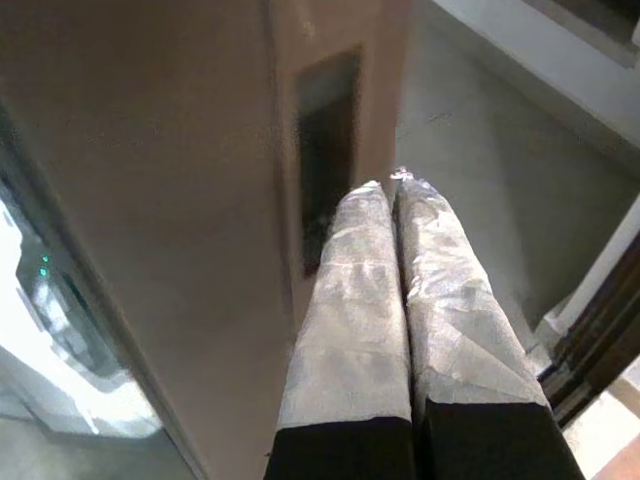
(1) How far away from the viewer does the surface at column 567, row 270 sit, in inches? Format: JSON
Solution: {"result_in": 53.7}
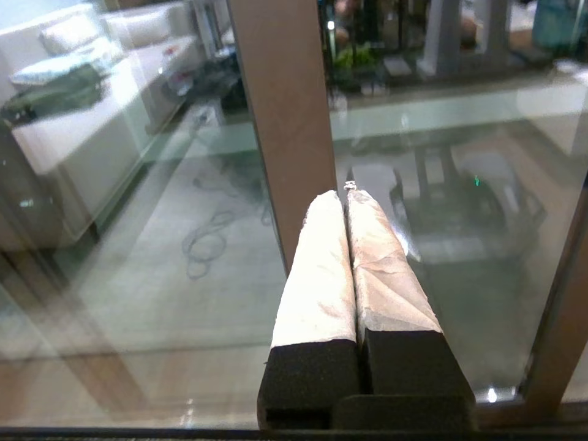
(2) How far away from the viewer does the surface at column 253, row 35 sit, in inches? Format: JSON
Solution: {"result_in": 12.6}
